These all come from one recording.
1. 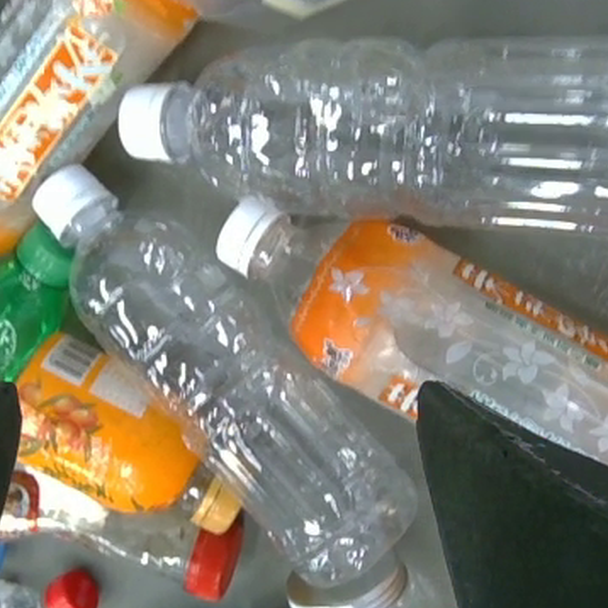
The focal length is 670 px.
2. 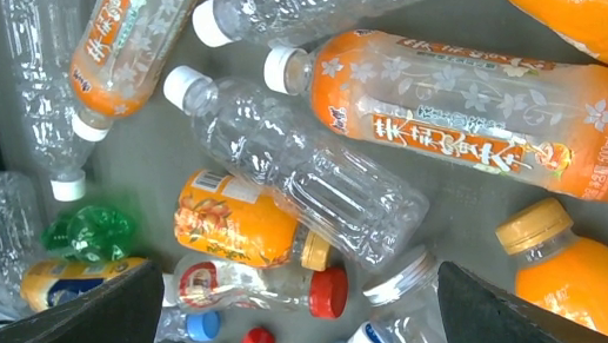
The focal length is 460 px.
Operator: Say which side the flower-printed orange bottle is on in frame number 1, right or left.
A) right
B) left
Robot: B
